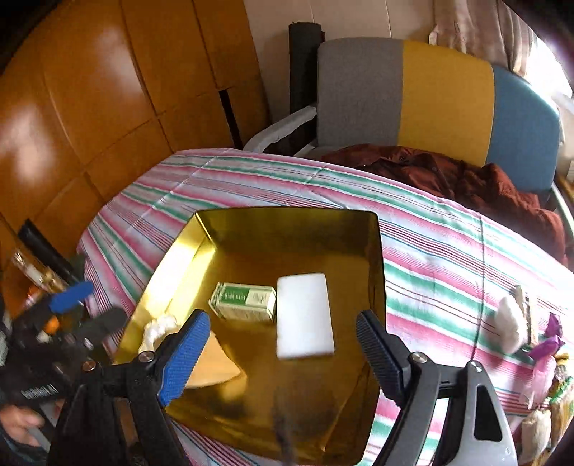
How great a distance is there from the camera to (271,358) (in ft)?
0.719

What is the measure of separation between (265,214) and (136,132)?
80.9cm

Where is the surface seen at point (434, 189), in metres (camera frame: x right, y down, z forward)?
(0.417, -0.165, 0.483)

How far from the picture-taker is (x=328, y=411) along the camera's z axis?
0.171 metres

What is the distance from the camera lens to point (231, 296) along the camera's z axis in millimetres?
241

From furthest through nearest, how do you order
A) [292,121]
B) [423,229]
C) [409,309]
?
1. [292,121]
2. [423,229]
3. [409,309]

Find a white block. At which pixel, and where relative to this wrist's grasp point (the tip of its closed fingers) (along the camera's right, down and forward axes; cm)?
[305, 315], offset (2.3, 3.3, 9.4)

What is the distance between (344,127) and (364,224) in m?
0.758

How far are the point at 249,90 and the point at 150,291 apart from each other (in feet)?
4.279

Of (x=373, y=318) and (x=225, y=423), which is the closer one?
(x=373, y=318)

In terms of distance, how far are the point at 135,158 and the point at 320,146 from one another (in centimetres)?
83.9

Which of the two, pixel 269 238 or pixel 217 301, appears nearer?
pixel 217 301

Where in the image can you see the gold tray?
(375, 251)

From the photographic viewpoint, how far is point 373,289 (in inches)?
9.31

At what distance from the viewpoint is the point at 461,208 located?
310 mm

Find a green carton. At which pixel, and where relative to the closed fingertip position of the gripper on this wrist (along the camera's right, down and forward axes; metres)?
[248,301], offset (-0.038, 0.020, 0.105)

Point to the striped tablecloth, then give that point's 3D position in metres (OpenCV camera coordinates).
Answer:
[430,258], at (0.209, 0.013, 0.259)

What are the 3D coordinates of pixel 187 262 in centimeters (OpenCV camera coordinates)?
(-15.0, 2.0, 32.6)

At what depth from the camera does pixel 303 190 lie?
40.2 cm

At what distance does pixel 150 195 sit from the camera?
0.536 m

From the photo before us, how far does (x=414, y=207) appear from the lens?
32.6 centimetres
